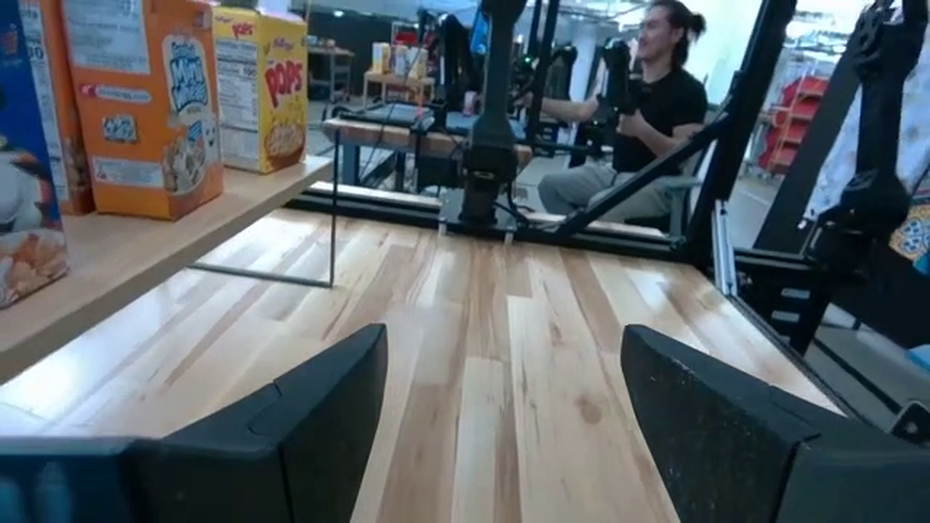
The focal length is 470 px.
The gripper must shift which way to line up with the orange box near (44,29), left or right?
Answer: Left
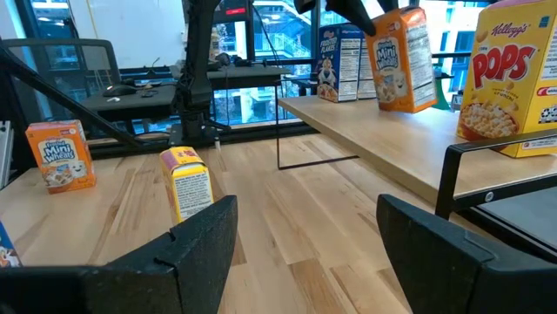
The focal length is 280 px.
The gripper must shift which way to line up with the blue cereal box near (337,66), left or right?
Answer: Right
